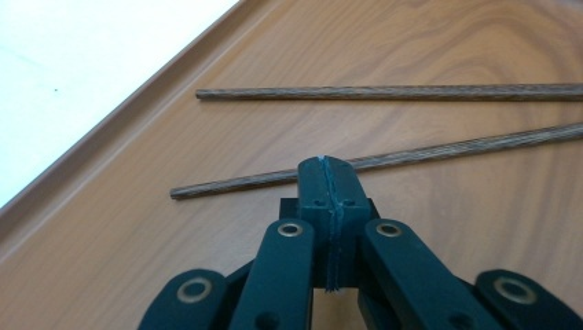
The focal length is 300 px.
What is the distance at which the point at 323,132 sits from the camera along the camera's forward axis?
14.0 cm

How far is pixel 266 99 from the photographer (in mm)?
151

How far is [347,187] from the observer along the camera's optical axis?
0.082 metres

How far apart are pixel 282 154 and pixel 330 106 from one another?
0.034 m

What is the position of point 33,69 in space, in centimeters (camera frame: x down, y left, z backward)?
(-5.7, 15.5, -17.8)

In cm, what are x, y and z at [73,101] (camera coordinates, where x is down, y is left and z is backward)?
(-3.5, 12.2, -16.5)

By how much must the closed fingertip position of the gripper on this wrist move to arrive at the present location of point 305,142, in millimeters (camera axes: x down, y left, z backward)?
(-17, 4, -26)

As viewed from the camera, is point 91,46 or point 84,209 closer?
point 84,209

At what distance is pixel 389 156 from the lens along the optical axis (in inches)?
5.14

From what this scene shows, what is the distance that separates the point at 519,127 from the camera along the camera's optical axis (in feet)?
0.435

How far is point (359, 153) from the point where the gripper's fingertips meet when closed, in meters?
0.032

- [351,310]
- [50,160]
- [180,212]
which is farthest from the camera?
[50,160]

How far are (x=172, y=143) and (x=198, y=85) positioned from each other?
0.116 ft

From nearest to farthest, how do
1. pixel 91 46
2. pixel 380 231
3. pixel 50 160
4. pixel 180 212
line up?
pixel 380 231 → pixel 180 212 → pixel 50 160 → pixel 91 46

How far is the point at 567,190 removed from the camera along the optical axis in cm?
11.9

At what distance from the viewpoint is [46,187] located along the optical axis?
0.435 ft

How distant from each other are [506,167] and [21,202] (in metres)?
0.210

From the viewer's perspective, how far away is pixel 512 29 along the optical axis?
0.156m

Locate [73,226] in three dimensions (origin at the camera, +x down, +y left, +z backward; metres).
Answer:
(0.028, 0.097, -0.131)

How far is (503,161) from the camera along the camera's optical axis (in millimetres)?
127

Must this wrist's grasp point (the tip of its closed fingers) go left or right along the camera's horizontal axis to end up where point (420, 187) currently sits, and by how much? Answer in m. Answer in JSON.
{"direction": "right", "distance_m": 0.044}

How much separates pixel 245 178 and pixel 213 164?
0.058 feet

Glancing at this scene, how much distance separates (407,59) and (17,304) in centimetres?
20.6

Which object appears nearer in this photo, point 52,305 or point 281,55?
point 52,305

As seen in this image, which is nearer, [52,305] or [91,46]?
[52,305]

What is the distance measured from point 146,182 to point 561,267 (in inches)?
6.73

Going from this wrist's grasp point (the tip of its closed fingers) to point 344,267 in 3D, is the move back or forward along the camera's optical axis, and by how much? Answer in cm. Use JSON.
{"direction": "back", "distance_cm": 3.5}
